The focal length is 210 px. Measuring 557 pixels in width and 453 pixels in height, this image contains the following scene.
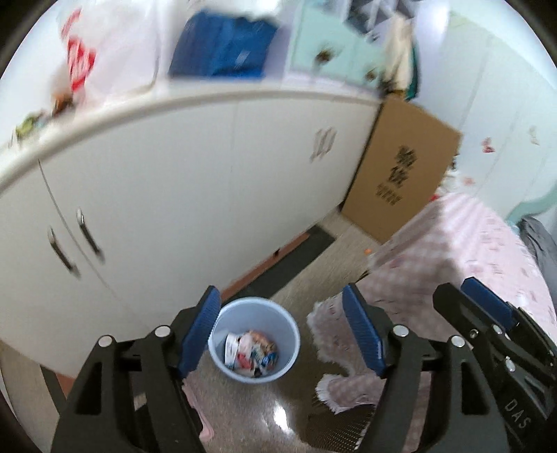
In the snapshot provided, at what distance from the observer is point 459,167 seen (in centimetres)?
117.7

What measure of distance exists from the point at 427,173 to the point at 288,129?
81.0 centimetres

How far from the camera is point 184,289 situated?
1.975 ft

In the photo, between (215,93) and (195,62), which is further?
(195,62)

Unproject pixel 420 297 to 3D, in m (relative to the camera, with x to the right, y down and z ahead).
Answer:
(0.202, 0.092, 0.250)

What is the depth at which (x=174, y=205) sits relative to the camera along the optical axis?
1.328 feet

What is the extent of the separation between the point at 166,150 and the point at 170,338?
34.5 centimetres

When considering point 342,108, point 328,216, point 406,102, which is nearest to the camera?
point 342,108

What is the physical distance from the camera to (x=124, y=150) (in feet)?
0.825

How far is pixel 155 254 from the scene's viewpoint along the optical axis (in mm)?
435

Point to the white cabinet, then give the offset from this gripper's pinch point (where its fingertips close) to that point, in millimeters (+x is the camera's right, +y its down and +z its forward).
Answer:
(174,181), offset (-204, -134, 241)

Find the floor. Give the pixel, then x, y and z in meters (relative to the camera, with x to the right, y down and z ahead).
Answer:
[251,415], at (-0.100, 0.636, 0.542)

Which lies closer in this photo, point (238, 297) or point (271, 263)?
point (238, 297)

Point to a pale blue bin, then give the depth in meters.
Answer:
(255,340), 0.702 meters

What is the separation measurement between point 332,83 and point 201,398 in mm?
1278

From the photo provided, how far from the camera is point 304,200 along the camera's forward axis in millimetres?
892

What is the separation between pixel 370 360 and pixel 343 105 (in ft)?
2.609

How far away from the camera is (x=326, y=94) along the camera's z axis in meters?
0.545

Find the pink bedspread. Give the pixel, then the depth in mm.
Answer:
(453, 251), 219 mm

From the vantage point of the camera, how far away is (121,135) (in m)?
0.232

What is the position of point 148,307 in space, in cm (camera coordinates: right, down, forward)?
(-38.0, 21.5, 50.8)
